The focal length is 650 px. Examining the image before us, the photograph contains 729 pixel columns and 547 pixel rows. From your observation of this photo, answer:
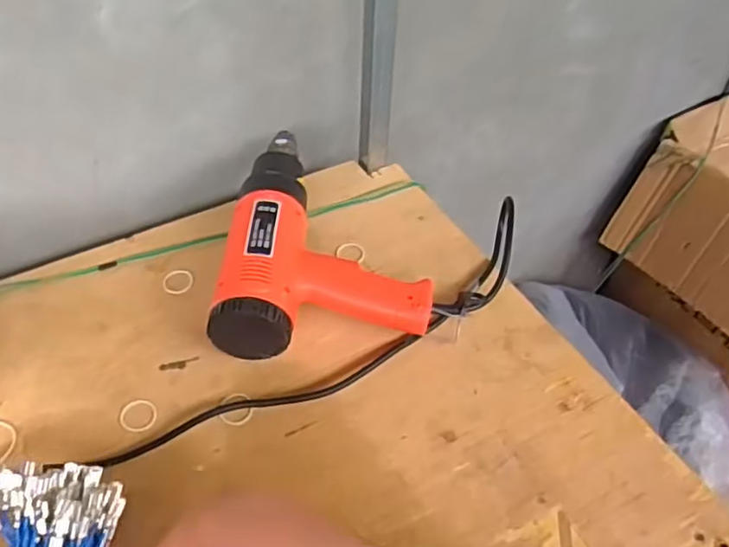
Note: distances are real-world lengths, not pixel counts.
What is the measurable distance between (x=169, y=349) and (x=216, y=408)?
0.272 feet

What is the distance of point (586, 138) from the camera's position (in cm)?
114.5

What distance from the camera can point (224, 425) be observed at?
52.1 cm

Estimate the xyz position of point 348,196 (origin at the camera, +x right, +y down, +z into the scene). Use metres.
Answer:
(-0.018, -0.087, 0.728)

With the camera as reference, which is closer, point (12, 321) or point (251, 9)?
point (12, 321)

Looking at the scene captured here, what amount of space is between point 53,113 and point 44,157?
0.04m

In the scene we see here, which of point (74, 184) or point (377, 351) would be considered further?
point (74, 184)

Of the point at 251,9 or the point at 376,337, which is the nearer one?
the point at 376,337

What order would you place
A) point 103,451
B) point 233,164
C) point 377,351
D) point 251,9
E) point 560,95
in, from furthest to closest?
1. point 560,95
2. point 233,164
3. point 251,9
4. point 377,351
5. point 103,451

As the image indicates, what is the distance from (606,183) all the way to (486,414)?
0.86 meters

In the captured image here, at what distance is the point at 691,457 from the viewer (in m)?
1.11

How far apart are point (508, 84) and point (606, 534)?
664 mm

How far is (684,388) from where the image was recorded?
1.15m

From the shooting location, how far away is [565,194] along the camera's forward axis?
1221mm

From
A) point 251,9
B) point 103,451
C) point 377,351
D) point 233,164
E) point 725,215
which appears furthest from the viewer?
point 725,215

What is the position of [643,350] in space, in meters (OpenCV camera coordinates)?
(0.517, 0.142, 1.218)

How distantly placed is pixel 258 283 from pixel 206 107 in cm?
26.1

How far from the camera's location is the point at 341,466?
50.3 centimetres

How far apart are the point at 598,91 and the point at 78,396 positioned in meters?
0.93

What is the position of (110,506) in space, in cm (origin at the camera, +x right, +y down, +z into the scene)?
(-15.0, 13.8, 37.6)

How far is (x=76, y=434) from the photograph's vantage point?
0.52m

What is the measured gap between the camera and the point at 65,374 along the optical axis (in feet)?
1.82

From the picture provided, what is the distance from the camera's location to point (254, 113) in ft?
2.39
